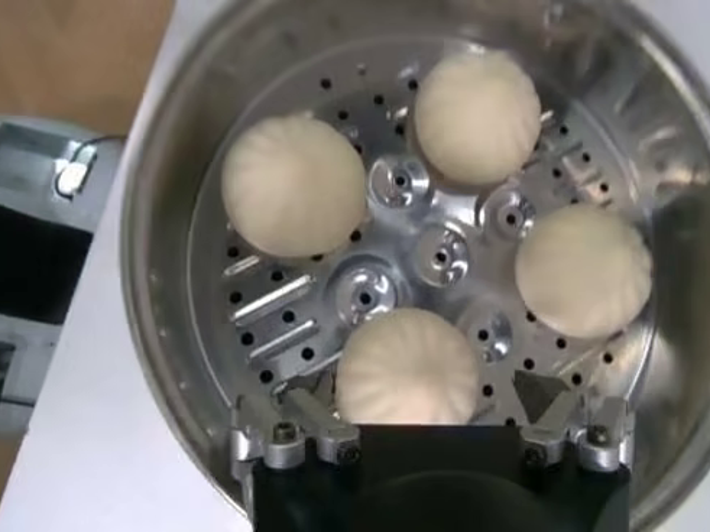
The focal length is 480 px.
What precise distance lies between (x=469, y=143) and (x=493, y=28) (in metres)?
0.09

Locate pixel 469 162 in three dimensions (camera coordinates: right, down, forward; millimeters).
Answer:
(64, -58, 264)

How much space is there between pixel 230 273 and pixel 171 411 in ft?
0.31

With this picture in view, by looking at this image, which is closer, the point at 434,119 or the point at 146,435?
the point at 434,119

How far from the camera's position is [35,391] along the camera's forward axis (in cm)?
89.1

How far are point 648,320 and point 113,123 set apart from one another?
129.5cm

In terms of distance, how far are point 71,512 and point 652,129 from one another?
1.591ft

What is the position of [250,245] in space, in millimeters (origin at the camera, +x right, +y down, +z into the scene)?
(-57, -11, 272)

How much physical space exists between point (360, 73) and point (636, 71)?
0.16 meters

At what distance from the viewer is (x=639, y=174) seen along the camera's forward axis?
0.917ft

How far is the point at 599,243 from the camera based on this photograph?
0.24 metres

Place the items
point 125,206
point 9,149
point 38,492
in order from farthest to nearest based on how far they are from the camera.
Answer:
point 9,149 → point 38,492 → point 125,206

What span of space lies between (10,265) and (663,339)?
920 millimetres

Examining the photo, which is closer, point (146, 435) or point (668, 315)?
point (668, 315)

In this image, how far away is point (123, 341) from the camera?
1.347 feet

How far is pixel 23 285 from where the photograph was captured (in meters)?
0.85

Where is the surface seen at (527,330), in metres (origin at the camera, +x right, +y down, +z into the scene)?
(0.100, 0.037, 0.270)

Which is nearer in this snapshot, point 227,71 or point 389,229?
point 227,71

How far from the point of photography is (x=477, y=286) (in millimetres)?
274

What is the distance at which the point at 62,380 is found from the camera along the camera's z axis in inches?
15.87

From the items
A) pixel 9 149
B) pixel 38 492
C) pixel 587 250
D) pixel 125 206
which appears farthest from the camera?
pixel 9 149

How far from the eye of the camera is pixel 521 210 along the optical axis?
28.3 centimetres

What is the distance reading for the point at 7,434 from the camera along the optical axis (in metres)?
0.94
